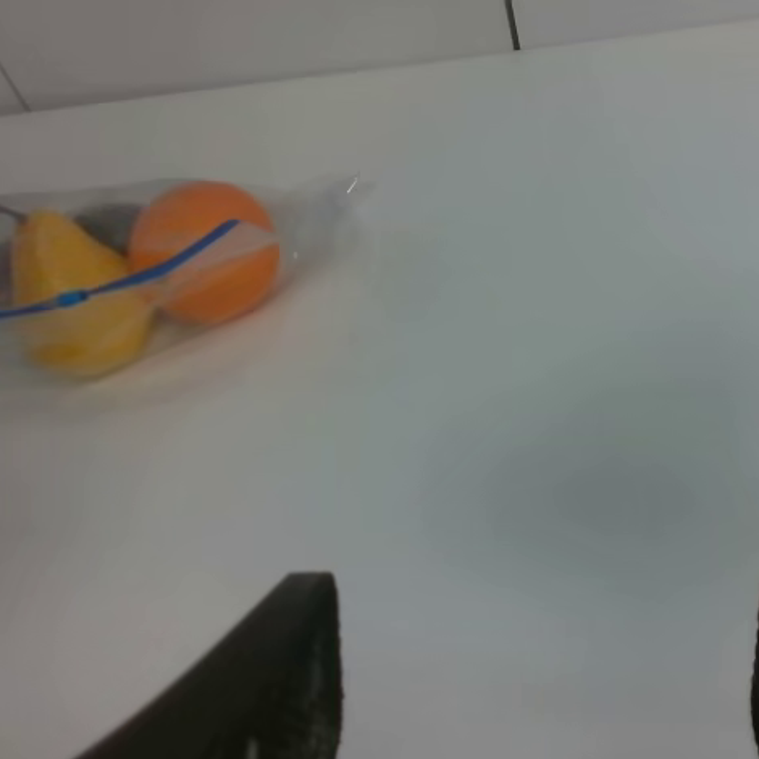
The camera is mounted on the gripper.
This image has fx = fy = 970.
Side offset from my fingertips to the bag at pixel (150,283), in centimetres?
About 18.5 centimetres to the left.
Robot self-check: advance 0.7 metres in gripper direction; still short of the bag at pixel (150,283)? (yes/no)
No.
